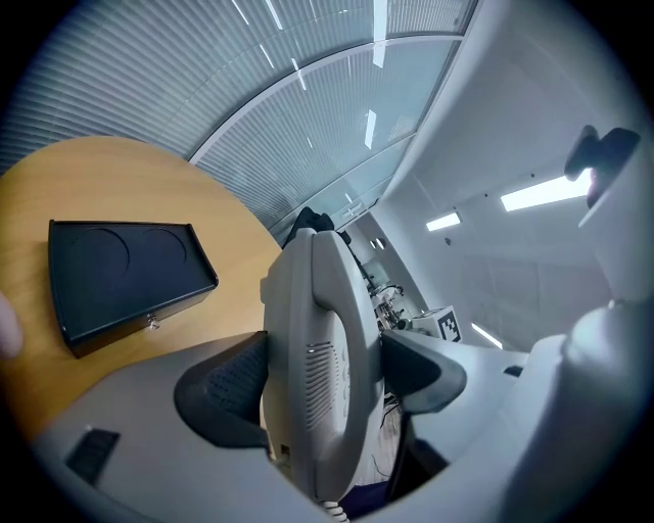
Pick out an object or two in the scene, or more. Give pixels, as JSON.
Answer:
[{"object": "handset", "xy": [364, 370]}]

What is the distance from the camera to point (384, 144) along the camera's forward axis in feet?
4.147

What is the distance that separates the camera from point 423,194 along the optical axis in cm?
328.7

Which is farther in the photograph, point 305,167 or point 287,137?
point 305,167

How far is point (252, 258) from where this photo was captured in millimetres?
512

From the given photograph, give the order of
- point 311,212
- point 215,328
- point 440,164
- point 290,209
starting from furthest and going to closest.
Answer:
point 440,164, point 290,209, point 311,212, point 215,328

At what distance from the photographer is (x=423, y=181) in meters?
3.079

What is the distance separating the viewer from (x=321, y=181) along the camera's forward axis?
1.350 metres

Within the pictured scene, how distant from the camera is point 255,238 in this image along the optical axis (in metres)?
0.612

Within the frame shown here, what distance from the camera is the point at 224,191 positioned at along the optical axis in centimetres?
57.5

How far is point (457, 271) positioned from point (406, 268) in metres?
1.584

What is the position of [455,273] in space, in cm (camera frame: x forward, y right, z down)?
(385.0, 388.0, 42.9)

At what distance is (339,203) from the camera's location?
231.4 cm

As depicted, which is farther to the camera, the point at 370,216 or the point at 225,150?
the point at 370,216

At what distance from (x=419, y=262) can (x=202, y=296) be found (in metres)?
5.061

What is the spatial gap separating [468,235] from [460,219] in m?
1.401

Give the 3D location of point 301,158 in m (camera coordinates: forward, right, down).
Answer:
(0.910, -0.160, -0.664)

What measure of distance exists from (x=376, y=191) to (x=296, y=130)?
253.8cm
